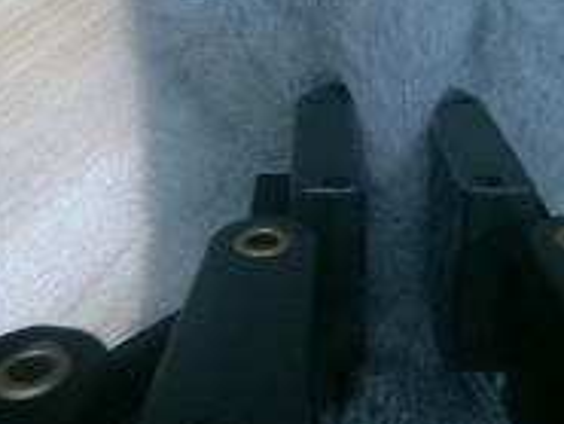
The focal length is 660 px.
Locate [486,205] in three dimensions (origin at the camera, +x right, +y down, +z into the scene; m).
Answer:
(0.026, -0.001, 0.081)

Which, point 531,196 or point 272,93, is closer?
point 531,196

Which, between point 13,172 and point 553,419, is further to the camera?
point 13,172

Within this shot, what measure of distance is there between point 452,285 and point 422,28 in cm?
4.9

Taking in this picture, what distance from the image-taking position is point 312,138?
9.5 cm

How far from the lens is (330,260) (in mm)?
85

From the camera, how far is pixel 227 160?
11.9 cm

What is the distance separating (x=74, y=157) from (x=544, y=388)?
3.85 inches

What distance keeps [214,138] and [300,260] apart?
0.052 m

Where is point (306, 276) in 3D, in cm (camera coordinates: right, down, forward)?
(0.3, 0.7, 7.1)

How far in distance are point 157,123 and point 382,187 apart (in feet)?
0.151

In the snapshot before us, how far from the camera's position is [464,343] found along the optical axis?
8.8cm

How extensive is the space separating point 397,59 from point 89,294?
0.071m

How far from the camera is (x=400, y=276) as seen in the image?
0.101 metres

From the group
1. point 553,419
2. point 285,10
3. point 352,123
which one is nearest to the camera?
point 553,419

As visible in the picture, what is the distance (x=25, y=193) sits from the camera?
133mm

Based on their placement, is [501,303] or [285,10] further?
[285,10]

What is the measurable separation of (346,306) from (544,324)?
25mm

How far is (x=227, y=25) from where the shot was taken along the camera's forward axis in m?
0.121

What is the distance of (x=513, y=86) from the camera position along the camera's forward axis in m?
0.116

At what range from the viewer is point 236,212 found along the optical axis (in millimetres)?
115

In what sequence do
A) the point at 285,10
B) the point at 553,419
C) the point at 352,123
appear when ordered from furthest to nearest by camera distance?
the point at 285,10
the point at 352,123
the point at 553,419

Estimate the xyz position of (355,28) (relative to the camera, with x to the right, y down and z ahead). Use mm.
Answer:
(13, -32, 114)
